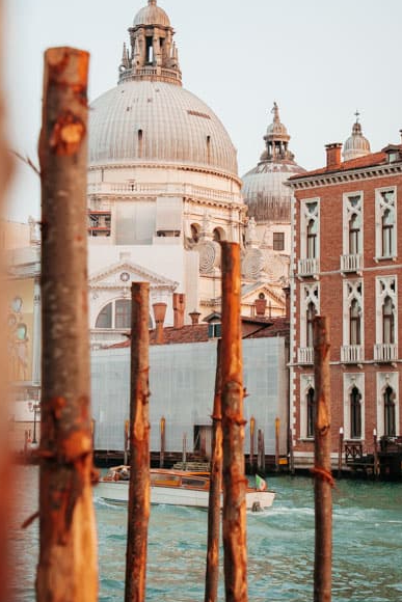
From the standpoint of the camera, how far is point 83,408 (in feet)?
7.50

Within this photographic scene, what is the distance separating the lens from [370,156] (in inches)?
1010

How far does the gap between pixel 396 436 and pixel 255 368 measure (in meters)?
4.57

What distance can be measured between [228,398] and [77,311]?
3938 millimetres

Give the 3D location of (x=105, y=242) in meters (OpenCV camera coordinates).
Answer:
(-3.92, -2.40, 47.01)

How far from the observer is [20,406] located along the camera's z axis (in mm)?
38847

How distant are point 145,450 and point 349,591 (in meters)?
6.46

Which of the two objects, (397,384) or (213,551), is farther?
(397,384)

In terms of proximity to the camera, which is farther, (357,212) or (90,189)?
(90,189)

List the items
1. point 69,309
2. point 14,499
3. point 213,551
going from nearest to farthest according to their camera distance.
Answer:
point 14,499 → point 69,309 → point 213,551

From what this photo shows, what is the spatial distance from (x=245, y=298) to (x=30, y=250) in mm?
9436

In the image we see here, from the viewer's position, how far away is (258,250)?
4835 centimetres

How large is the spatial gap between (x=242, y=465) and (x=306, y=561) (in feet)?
29.2

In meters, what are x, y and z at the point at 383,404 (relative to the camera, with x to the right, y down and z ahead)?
(3.81, 2.15, 24.18)

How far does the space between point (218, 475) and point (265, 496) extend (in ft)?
35.4

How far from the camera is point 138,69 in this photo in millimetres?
56166

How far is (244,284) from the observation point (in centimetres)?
4413

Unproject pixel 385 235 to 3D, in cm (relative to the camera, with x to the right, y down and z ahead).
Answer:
(390, -140, 2439)

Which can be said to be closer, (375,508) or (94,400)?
(375,508)

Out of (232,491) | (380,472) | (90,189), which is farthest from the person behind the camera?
(90,189)

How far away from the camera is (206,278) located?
45.6 m

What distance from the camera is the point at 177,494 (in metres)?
21.3

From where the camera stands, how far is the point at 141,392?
679 cm
